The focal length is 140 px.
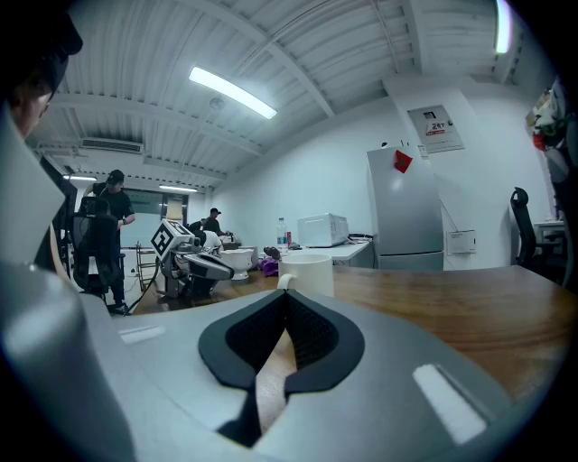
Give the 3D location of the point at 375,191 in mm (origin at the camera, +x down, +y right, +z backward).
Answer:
(-260, 628, -875)

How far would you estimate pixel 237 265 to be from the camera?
0.37 m

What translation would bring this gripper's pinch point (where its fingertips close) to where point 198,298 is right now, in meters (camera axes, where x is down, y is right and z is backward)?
(0.097, -0.184, -0.132)

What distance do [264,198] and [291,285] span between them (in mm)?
2624

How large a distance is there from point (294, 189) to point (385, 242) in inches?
64.16

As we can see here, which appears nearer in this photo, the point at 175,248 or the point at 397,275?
the point at 175,248

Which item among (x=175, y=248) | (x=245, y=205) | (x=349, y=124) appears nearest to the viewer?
(x=175, y=248)

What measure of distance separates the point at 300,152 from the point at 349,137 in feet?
2.77

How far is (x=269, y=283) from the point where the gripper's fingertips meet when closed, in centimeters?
25.9

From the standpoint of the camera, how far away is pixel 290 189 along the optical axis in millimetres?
2234

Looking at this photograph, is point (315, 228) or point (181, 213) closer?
point (315, 228)

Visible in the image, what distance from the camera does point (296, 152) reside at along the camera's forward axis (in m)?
2.17

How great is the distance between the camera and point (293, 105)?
1.68 m

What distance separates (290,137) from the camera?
7.472 ft

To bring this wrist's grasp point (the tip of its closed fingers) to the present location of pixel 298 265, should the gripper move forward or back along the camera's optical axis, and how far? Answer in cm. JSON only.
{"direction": "forward", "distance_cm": 5.4}

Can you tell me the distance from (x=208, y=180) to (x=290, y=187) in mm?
3239

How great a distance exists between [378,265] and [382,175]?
2.175 feet

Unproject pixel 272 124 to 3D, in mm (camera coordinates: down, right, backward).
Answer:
(-1844, -291, -2098)

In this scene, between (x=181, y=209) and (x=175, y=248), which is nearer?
(x=175, y=248)

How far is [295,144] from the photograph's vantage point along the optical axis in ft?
7.19

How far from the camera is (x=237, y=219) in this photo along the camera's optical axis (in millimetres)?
3237

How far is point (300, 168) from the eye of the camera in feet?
6.94

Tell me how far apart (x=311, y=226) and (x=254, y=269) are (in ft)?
2.01

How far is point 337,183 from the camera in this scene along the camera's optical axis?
1.73 metres

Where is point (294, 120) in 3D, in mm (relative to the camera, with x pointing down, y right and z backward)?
(-1846, 109, -1990)

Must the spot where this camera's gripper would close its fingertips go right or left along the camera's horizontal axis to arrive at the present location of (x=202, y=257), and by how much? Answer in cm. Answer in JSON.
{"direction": "left", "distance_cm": 18.6}

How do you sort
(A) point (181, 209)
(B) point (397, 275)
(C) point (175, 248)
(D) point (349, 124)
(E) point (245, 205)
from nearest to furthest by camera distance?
(C) point (175, 248) < (B) point (397, 275) < (D) point (349, 124) < (E) point (245, 205) < (A) point (181, 209)
